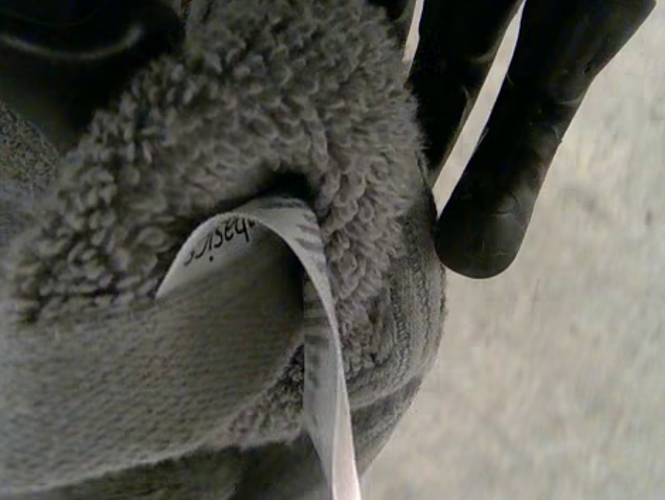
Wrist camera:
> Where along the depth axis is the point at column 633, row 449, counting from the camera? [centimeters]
about 62.7 cm
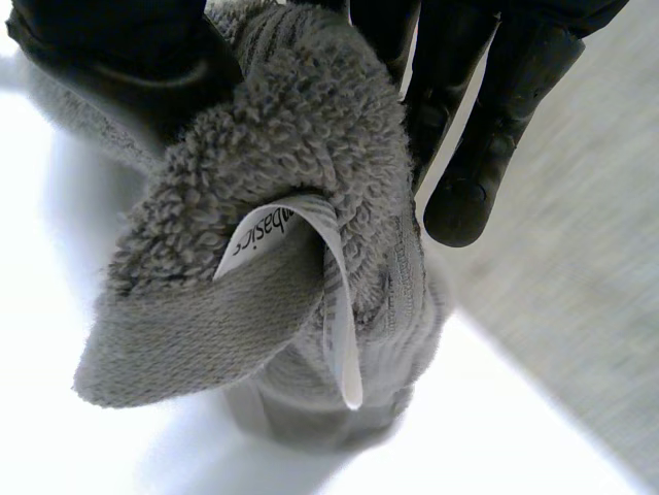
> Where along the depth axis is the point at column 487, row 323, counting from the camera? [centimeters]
about 58.7 cm
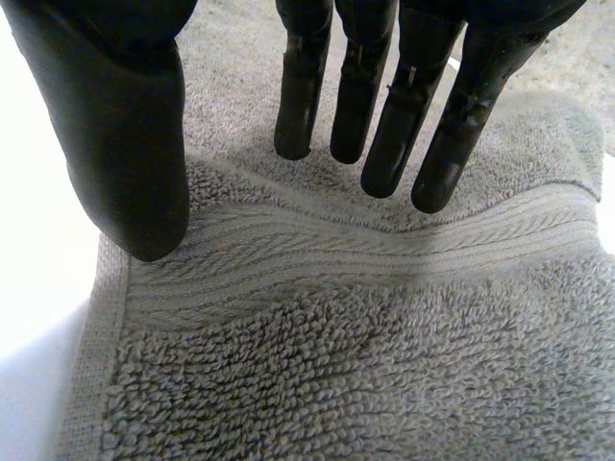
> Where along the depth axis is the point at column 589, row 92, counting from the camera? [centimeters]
about 51.2 cm
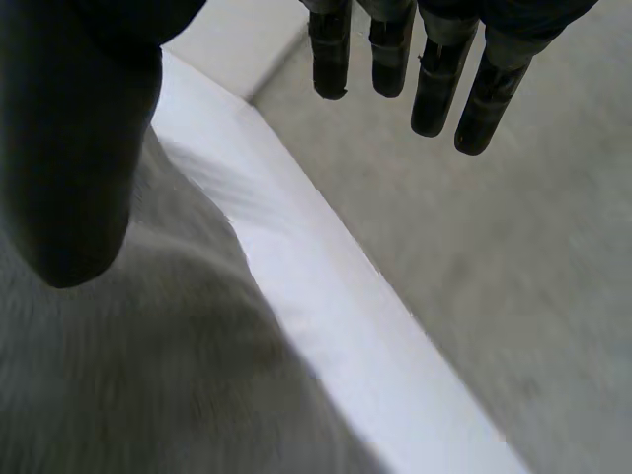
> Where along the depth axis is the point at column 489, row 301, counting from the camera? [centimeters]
about 57.2 cm
